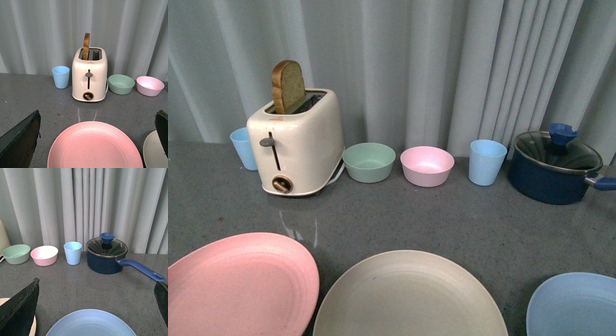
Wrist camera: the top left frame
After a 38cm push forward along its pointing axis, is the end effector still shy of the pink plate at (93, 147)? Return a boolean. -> False
